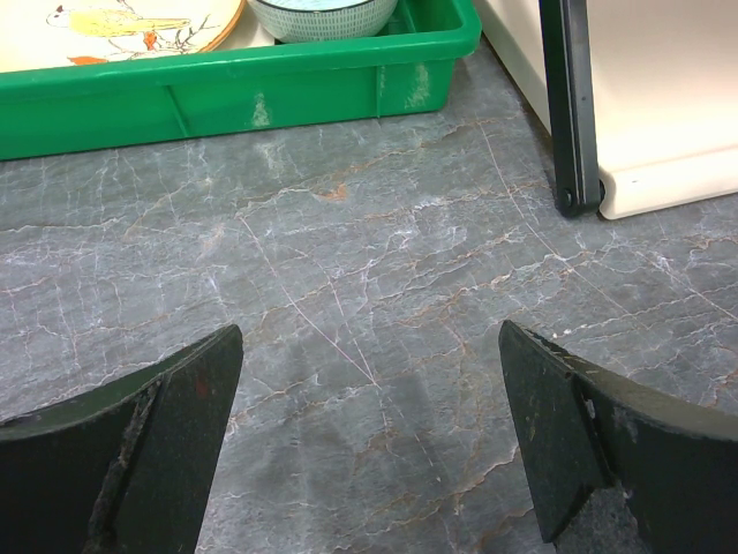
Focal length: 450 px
> In the approach direction, what's the distance between the fingertips and the green tray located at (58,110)? Roughly is fine.
around 0.16 metres
> Compute the lateral displacement of the green tray from the center of the fingertips. Roughly is fine.
0.18 metres to the left
